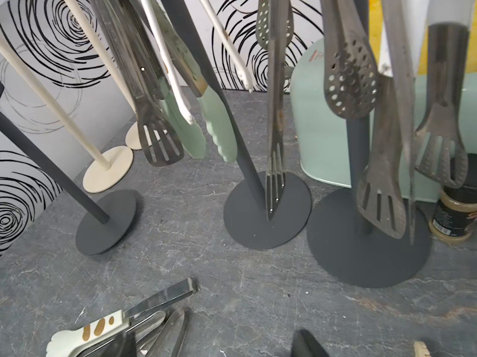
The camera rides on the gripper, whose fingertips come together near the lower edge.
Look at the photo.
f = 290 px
What is the current distance between the fingertips and the spice jar at 462,203? Reply in plain English.
The spice jar at 462,203 sits 12.0 inches from the gripper's fingertips.

